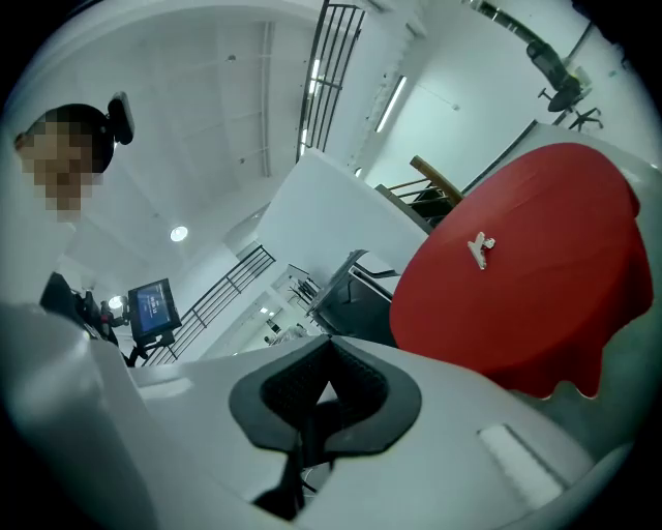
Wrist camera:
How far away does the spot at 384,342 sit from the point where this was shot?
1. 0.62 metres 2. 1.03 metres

2.

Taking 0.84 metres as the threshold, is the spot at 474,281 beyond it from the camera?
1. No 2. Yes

1.

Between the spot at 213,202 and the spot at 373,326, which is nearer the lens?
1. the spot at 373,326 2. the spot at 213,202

1.

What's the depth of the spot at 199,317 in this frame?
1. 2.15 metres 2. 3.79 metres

2.

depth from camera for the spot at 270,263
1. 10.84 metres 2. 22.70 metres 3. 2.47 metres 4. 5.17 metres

4.

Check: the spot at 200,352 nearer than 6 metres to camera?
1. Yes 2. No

1.

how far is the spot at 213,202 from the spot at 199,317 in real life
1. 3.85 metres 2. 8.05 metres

1.

